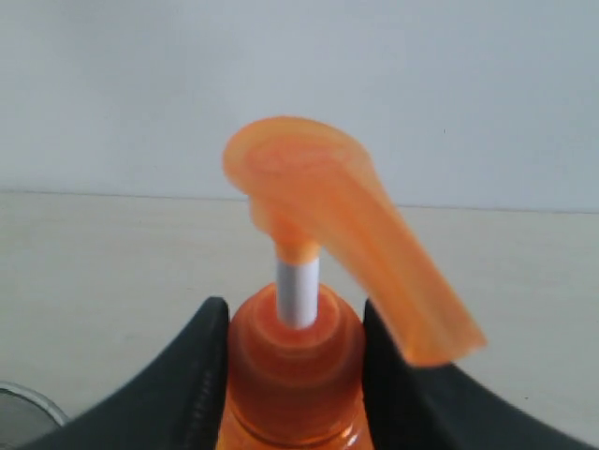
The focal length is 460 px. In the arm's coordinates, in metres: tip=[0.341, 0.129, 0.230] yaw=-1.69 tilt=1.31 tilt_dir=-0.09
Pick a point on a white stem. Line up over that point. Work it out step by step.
White stem: pixel (298, 292)
Spot straight below the gripper: below the picture
Error right in the picture ≈ 0.003 m
Error up in the picture ≈ -0.010 m, after correcting for the viewing angle (in raw pixels, the point is above the landing spot)
Picture right, in the arm's axes = (cos(yaw), sin(yaw)) = (cos(-1.69), sin(-1.69)) = (-0.119, -0.993)
Picture up, in the arm's axes = (-sin(yaw), cos(yaw)) = (0.993, -0.119)
Move = error right × picture right + error up × picture up = 0.003 × (-0.119, -0.993) + (-0.010) × (0.993, -0.119) = (-0.010, -0.002) m
Target = tip + move = (0.341, 0.129) + (-0.010, -0.002) = (0.331, 0.127) m
Distance to move = √((-0.010)² + (-0.002)²) = 0.010 m
Lined up before the move (within 0.02 m)? 0.010 < 0.02, so yes
